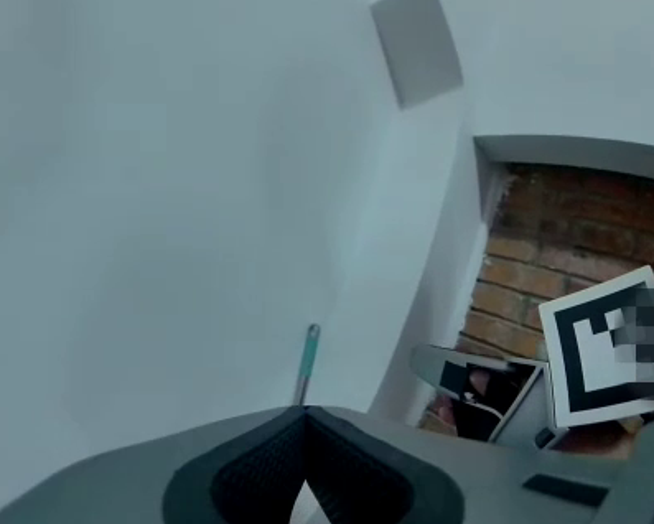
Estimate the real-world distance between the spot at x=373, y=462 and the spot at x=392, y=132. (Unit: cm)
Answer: 54.9 cm
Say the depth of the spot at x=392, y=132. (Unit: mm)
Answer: 486 mm
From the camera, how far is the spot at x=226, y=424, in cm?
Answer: 7.6 cm
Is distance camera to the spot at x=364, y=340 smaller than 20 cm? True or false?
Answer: false
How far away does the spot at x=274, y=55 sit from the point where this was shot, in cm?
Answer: 30.8 cm
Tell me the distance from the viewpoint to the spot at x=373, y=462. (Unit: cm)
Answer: 6.1 cm
